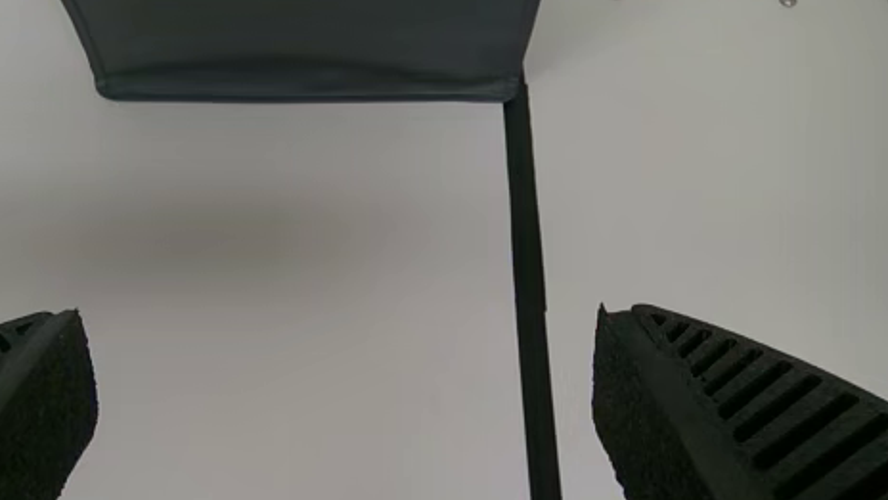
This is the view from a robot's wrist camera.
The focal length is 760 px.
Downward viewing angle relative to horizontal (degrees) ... 62
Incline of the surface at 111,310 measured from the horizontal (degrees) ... 0
